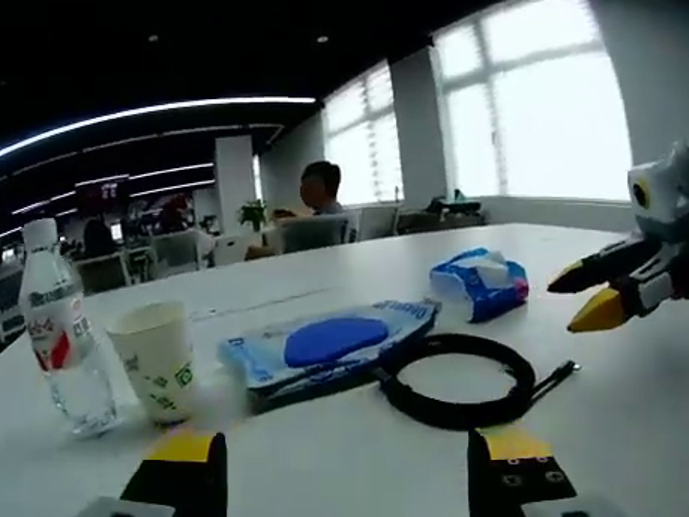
[request] Range to the spot at pixel column 110, row 283?
A. 3 ft
B. 7 ft
C. 5 ft
D. 11 ft
[reply] B. 7 ft
[request] How far back from the lens is the spot at pixel column 410, row 367?
A. 2 ft
B. 1 ft
[reply] B. 1 ft
[request] Estimate depth: the spot at pixel column 311, row 157.
A. 34 ft
B. 18 ft
[reply] B. 18 ft
[request] How far away from the viewer does the spot at pixel column 467, row 120 sit?
A. 9 ft
B. 18 ft
[reply] A. 9 ft
[request] So how far is the spot at pixel column 311, row 157 from the spot at pixel column 410, row 367?
A. 18 ft
B. 4 ft
C. 8 ft
D. 38 ft
[reply] A. 18 ft
